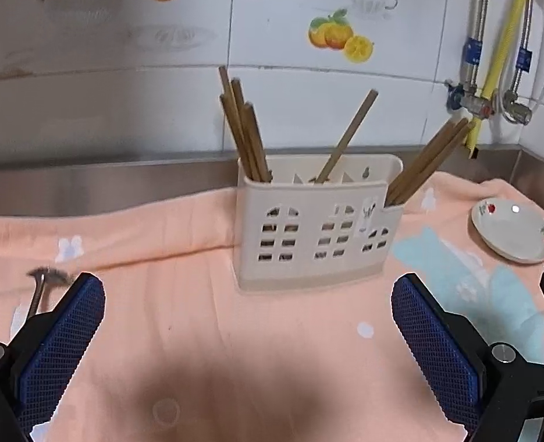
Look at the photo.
deeper of pixel [161, 380] and pixel [21, 127]	pixel [21, 127]
pixel [153, 287] distance from pixel [495, 211]	23.1 in
pixel [384, 330] distance from lens	14.6 in
depth reading for pixel [298, 139]	18.7 in
